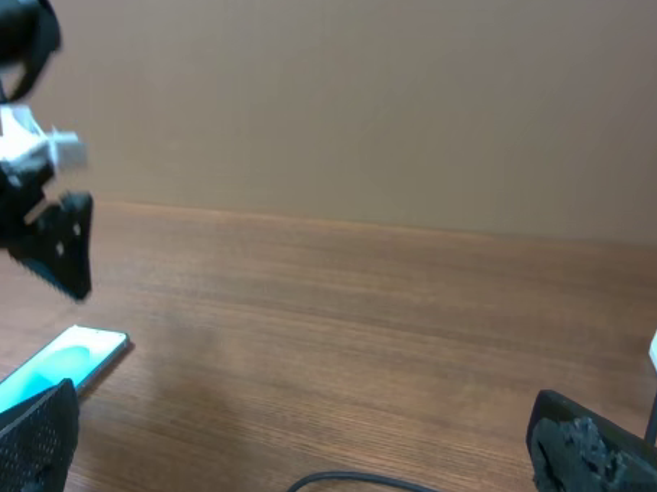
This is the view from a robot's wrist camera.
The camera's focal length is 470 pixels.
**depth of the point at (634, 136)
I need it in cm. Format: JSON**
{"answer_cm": 51.5}

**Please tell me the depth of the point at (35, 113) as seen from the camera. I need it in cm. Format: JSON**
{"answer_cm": 72.1}

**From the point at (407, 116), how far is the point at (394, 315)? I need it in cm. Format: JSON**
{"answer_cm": 25.6}

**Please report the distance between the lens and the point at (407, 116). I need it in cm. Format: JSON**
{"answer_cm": 57.0}

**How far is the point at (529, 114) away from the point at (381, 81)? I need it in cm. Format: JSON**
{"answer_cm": 17.1}

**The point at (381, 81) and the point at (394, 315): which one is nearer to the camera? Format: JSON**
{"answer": "point at (394, 315)"}

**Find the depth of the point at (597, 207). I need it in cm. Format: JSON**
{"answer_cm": 55.8}

